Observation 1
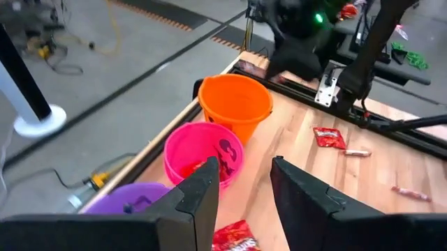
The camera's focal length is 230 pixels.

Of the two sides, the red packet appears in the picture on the right.
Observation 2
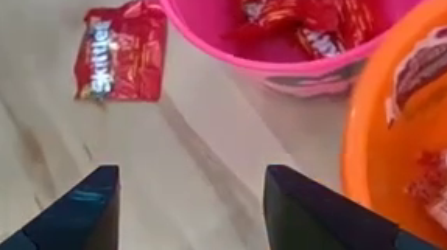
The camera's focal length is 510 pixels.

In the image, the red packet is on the left.
